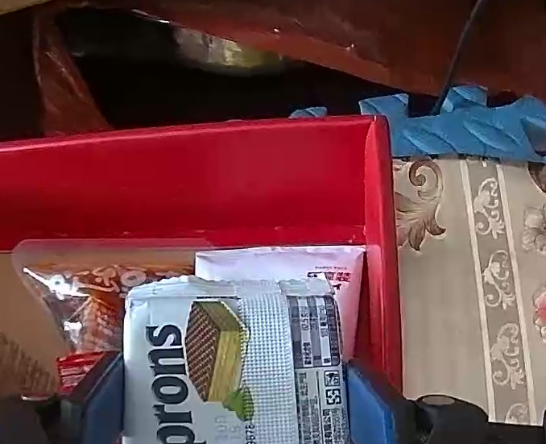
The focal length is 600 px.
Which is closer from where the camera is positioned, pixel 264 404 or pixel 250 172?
pixel 264 404

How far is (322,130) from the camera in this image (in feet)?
0.730

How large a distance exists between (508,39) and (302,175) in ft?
0.740

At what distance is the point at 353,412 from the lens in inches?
4.92

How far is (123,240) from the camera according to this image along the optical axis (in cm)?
25.8

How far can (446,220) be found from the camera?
0.857 ft

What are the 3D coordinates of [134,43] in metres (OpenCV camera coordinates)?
(-0.083, -0.108, 0.343)

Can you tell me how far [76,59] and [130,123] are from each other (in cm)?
5.3

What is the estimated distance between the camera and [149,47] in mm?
351

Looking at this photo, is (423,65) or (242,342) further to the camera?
(423,65)

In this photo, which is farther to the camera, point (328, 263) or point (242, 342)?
point (328, 263)

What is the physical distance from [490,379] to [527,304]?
0.120 feet

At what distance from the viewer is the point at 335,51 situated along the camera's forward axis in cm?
31.1

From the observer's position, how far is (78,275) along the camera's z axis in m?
0.235

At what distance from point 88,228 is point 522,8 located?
0.322 m

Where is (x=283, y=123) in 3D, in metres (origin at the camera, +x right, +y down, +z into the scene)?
(0.004, -0.037, 0.223)

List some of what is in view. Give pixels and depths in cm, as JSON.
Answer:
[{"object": "silver wafer packet", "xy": [237, 412], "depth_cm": 12.7}]

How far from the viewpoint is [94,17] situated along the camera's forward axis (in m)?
0.327
